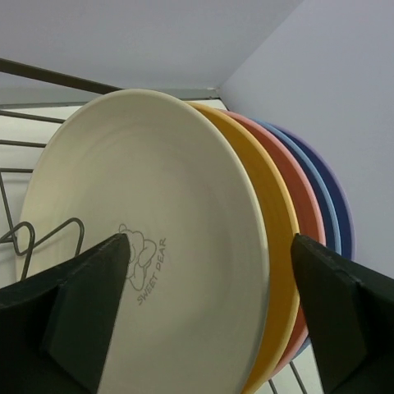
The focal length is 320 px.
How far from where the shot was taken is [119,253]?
135mm

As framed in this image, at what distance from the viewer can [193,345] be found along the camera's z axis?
0.517ft

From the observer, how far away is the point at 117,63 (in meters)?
0.426

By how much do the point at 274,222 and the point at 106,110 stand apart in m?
0.118

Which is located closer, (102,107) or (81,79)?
(102,107)

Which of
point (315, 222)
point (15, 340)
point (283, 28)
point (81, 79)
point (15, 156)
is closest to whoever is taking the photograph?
point (15, 340)

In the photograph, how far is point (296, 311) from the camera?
0.478 ft

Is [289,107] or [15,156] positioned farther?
[289,107]

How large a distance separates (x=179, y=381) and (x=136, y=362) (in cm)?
2.9

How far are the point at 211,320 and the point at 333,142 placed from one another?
21.68 inches

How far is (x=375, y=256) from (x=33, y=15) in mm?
661

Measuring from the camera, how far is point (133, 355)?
177 mm

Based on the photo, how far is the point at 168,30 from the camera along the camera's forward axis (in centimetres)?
42.4

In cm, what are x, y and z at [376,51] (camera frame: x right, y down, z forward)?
(30.9, -24.8, 53.7)

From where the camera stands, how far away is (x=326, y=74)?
0.591 metres

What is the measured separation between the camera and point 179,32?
0.441m

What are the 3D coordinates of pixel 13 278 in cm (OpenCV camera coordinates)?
(-13.8, 6.2, 24.7)
